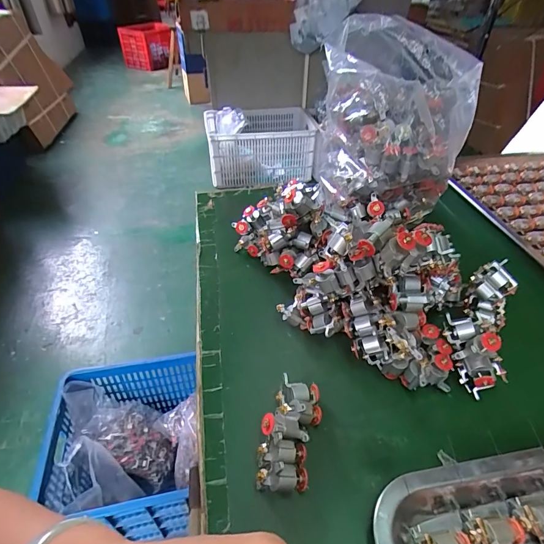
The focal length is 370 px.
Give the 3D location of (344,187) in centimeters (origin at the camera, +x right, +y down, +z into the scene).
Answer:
(7.9, -9.2, 40.6)

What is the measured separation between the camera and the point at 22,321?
1379 mm

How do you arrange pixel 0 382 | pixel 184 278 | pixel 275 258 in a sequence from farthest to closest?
pixel 184 278, pixel 0 382, pixel 275 258

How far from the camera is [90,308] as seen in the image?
4.758ft

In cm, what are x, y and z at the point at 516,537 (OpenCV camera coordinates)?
(15.1, 16.4, 22.6)

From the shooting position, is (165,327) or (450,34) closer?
(165,327)

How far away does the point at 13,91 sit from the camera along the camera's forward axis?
2.175m

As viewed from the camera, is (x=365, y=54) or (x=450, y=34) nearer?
(x=365, y=54)

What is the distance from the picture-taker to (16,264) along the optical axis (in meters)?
1.607

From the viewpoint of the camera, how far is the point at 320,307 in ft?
1.099

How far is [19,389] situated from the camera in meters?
1.201

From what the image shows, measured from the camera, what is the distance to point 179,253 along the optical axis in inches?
66.95

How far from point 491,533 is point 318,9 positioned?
6.779 feet

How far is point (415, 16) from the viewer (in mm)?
2098

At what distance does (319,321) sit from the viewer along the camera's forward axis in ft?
1.096

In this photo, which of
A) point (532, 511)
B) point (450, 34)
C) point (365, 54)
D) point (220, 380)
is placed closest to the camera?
point (532, 511)

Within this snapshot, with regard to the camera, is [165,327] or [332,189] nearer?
[332,189]

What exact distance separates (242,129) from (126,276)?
0.999 m

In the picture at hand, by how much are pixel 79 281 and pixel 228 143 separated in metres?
1.024

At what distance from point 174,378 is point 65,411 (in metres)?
0.259

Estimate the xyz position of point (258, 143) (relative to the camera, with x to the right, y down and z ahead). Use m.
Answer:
(-0.072, -0.678, 1.990)

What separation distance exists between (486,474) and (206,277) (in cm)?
30.9

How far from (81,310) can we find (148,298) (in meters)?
0.246
